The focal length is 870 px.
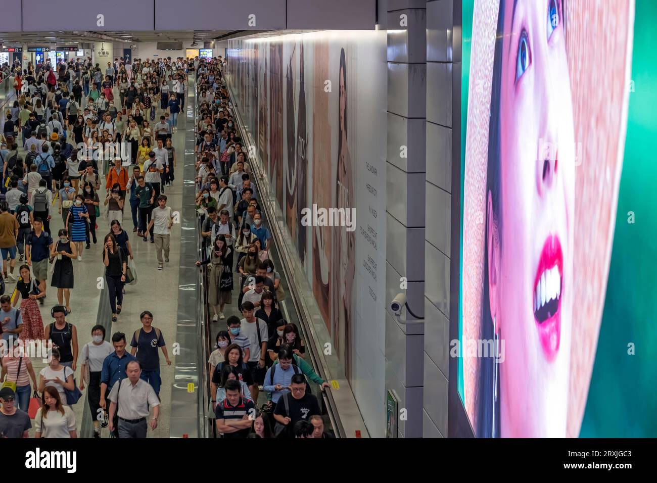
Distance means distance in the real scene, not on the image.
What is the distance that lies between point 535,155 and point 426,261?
2.93 m

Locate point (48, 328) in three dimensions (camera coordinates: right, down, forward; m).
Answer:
(-3.06, 0.95, 9.52)

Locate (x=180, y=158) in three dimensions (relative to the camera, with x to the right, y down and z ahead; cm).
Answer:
(-449, -253, 2652)

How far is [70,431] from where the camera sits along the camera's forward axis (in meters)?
7.82

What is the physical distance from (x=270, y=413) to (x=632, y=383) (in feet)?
19.6

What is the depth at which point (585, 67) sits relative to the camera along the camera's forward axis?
3123 millimetres

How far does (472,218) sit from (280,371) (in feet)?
14.1

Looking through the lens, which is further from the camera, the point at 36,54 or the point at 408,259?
the point at 36,54

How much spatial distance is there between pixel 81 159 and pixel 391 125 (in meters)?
13.9

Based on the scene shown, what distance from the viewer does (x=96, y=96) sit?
37719 millimetres

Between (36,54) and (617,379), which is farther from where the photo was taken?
(36,54)

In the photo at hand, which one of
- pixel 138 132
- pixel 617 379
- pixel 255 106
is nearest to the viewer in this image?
pixel 617 379

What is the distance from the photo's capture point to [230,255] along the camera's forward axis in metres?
12.8

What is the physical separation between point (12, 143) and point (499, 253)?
58.8 ft

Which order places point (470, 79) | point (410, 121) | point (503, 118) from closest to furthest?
1. point (503, 118)
2. point (470, 79)
3. point (410, 121)

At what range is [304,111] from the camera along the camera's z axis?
48.5ft

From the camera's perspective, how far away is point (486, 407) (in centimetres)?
466

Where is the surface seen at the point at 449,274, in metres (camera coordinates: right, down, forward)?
(0.81, 0.22, 5.86)

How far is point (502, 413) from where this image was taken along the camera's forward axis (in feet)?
14.2

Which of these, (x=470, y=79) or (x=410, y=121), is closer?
(x=470, y=79)

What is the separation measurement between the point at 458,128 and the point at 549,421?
7.88ft

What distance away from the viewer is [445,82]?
235 inches

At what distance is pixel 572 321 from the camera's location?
10.8 feet
